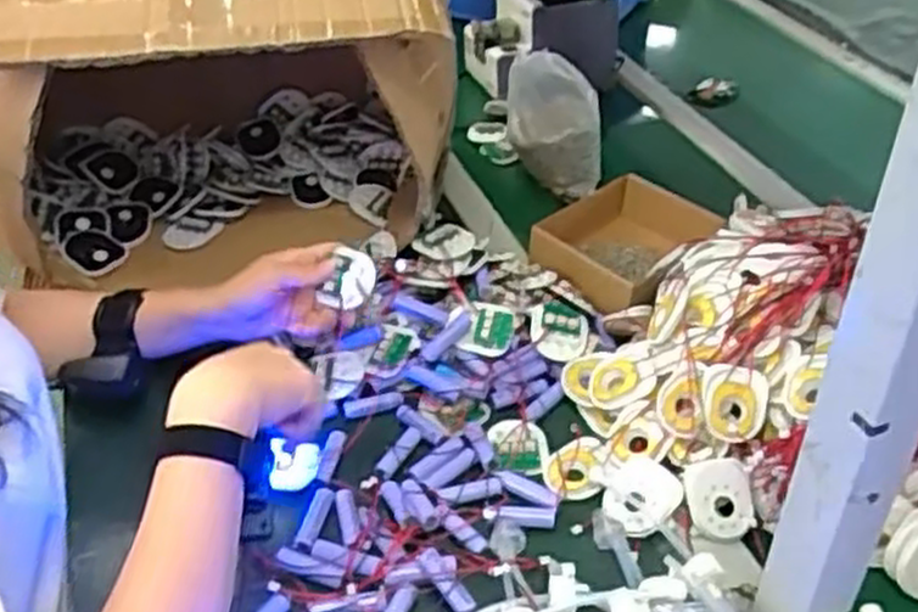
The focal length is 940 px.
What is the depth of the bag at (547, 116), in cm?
111.6
